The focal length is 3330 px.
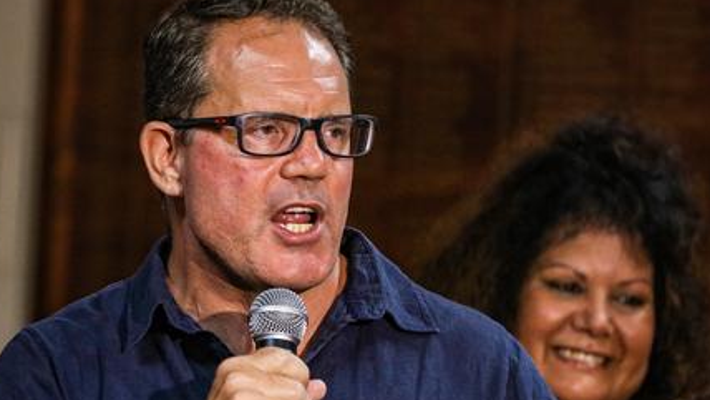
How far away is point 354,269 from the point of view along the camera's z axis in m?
3.91

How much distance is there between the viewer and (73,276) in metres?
8.75

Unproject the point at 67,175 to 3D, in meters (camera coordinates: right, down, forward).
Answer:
(-0.75, -0.07, 8.73)

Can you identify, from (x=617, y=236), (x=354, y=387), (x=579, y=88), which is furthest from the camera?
(x=579, y=88)

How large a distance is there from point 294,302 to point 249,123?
1.02 ft

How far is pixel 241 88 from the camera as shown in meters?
3.74

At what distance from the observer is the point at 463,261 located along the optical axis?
6328 mm

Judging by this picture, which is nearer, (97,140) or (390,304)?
(390,304)

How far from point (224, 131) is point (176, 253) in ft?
1.03

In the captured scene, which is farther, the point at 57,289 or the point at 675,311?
the point at 57,289

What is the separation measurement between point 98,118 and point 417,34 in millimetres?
982

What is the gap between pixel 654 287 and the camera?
6070 mm

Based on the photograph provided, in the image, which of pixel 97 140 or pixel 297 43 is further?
pixel 97 140

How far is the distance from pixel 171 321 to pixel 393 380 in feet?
0.85

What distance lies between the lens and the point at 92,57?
8.70 m

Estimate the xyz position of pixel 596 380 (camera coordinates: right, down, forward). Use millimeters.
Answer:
(428, 321, 5913)

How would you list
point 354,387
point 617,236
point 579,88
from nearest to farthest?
point 354,387 → point 617,236 → point 579,88

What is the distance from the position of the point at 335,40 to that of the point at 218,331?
1.22ft

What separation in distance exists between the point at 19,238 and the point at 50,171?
0.20m

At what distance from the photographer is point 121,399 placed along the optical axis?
12.0 feet

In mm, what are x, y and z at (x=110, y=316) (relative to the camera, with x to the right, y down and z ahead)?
(-282, 134, 3843)

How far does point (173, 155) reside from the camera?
3.93 meters

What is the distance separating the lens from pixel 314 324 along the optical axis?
3.86 m
